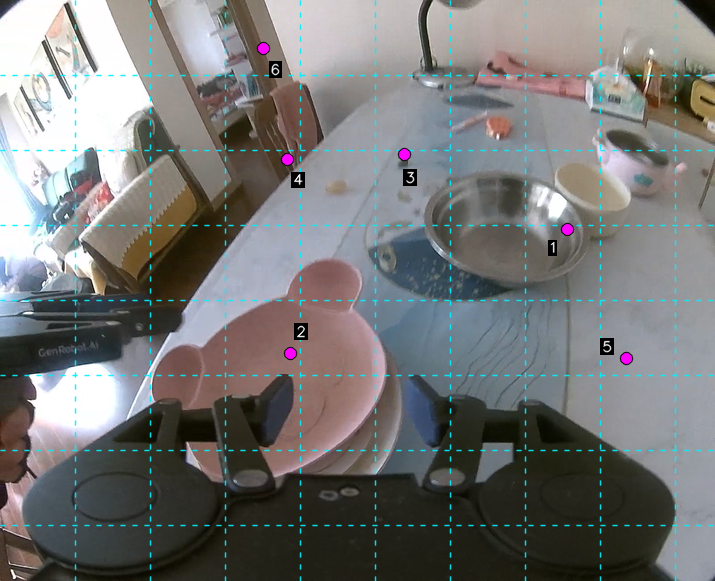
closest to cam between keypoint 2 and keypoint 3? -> keypoint 2
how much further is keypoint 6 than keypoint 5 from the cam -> approximately 187.9 centimeters
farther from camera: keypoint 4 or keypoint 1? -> keypoint 4
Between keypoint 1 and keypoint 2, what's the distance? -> approximately 33.7 centimeters
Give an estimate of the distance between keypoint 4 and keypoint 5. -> approximately 120.9 centimeters
